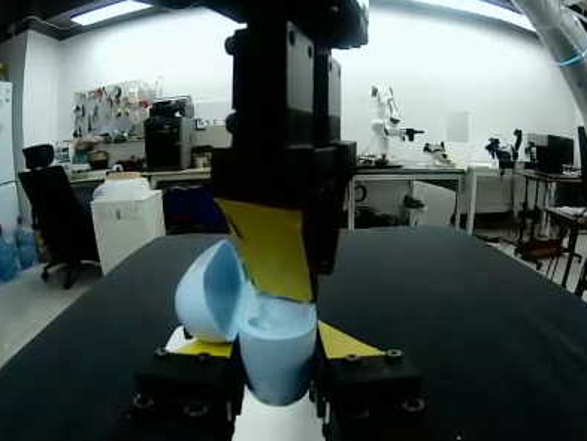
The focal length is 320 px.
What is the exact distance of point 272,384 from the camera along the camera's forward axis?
9.9cm

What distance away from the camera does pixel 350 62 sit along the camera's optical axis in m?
2.78

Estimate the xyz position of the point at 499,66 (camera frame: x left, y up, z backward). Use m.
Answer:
(-2.398, 1.729, -2.736)

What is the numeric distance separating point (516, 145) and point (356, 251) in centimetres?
288.6

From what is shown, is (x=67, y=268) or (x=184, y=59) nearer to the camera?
(x=67, y=268)

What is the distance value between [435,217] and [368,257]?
2.58 m

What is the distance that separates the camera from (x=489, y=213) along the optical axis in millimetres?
3140

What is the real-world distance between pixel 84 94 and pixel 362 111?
3.09 m

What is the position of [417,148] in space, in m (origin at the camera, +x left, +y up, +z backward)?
(-1.176, 0.667, -2.766)

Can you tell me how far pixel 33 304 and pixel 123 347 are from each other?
219.9cm

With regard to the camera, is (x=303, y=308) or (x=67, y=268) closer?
(x=303, y=308)

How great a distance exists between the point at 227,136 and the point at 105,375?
288.3 cm

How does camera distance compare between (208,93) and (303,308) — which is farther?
(208,93)

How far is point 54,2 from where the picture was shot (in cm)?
196.2

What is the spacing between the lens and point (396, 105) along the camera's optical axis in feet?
9.39

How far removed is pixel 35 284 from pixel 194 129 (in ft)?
6.59

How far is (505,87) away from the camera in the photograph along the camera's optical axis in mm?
2780

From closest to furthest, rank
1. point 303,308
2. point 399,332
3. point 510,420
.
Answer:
point 303,308 < point 510,420 < point 399,332

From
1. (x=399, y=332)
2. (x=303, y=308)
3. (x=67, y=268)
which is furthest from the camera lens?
(x=67, y=268)

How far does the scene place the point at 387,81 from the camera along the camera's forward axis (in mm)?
2816

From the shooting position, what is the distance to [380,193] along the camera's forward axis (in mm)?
3083

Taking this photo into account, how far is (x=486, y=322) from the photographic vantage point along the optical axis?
0.30m

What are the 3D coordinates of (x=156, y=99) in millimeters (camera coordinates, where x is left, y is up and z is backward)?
(1405, 1231, -2839)
